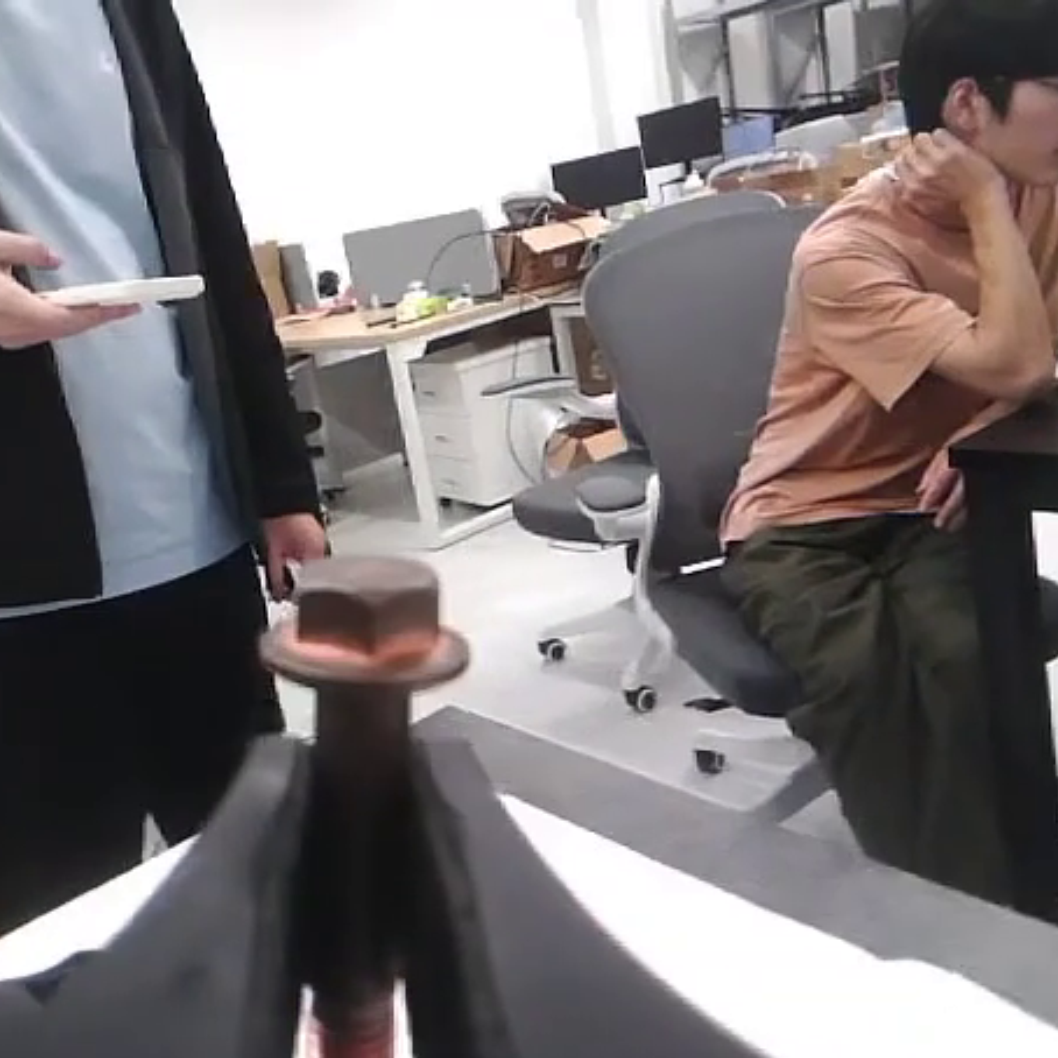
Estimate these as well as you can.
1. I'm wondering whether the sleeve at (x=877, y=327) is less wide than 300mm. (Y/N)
Y.
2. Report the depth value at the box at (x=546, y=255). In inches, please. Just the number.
138.8
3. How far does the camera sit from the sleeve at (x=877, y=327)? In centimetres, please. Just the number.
139.6
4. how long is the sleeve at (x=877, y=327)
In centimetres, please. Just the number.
20.6
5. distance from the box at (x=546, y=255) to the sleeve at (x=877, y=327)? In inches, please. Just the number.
86.7
